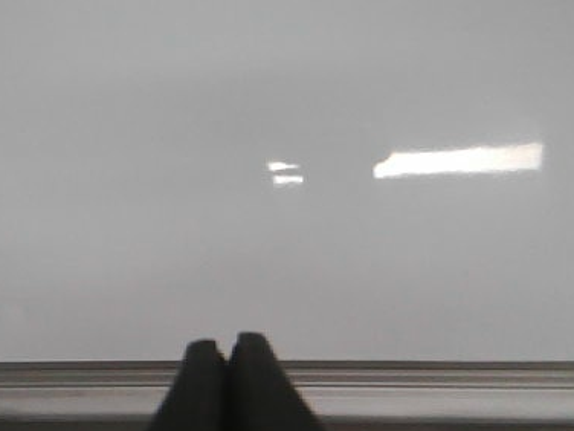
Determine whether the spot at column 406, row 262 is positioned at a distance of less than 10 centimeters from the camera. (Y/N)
N
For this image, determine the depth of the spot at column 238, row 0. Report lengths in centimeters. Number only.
23.9
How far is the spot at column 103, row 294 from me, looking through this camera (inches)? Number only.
10.0
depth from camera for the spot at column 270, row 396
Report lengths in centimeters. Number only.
9.4
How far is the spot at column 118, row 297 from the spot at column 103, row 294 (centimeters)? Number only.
0.5
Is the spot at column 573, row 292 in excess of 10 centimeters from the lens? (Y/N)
Y
